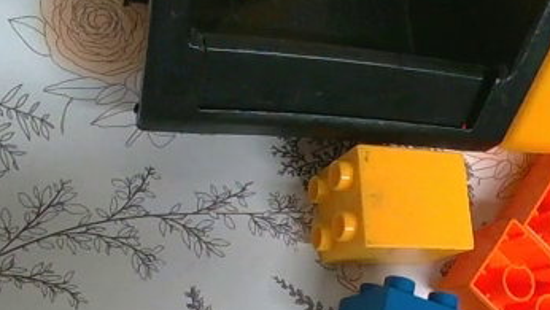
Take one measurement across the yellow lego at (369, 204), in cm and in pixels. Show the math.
True span: about 4.9 cm
Edge pixels: (313, 204), (469, 204)
Span in pixels = 469 - 313 = 156 px
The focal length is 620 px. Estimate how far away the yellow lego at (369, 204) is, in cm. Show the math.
Distance from the camera = focal length * true span / span in pixels = 620 * 4.9 / 156 = 19.5 cm
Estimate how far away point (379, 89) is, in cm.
18.0
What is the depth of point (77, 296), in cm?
18.2
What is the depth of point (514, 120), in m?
0.201
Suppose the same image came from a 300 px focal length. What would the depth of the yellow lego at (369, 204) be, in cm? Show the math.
Distance from the camera = focal length * true span / span in pixels = 300 * 4.9 / 156 = 9.4 cm
